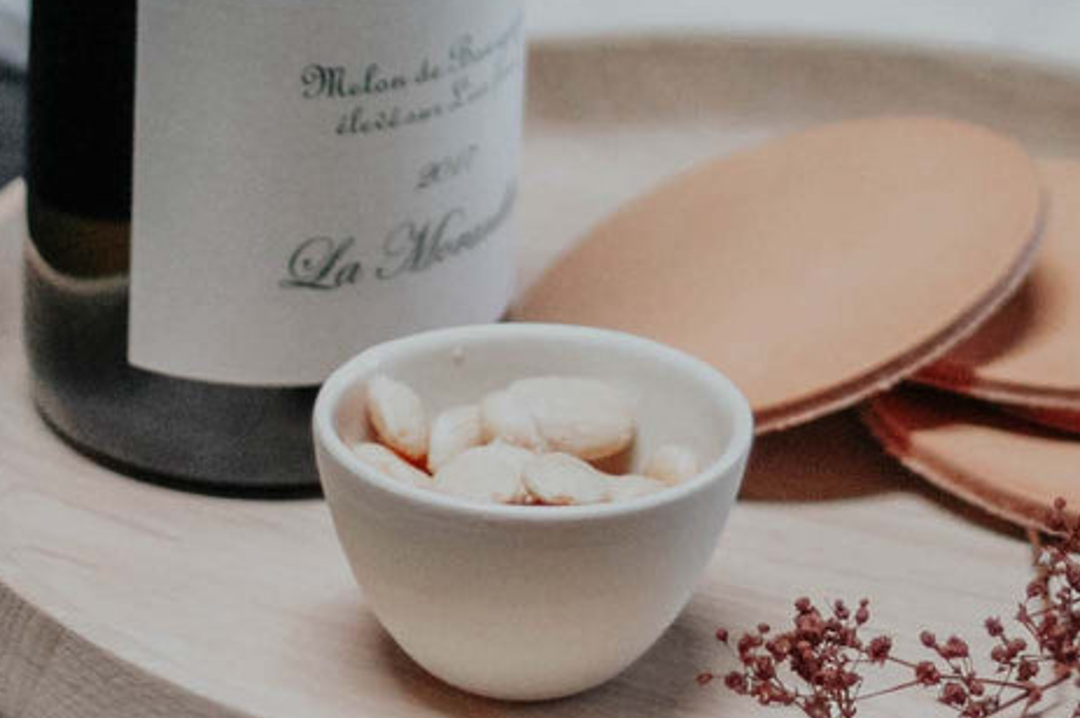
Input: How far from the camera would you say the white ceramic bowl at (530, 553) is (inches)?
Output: About 32.0 in from the camera.
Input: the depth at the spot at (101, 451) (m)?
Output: It's about 0.917 m away.
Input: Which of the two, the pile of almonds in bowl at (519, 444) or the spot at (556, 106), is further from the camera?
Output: The spot at (556, 106), it's more distant.
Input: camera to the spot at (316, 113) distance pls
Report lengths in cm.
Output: 87.7 cm.
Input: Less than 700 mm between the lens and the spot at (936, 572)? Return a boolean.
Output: false
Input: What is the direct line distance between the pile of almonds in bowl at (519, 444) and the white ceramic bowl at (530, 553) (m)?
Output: I get 0.030 m.
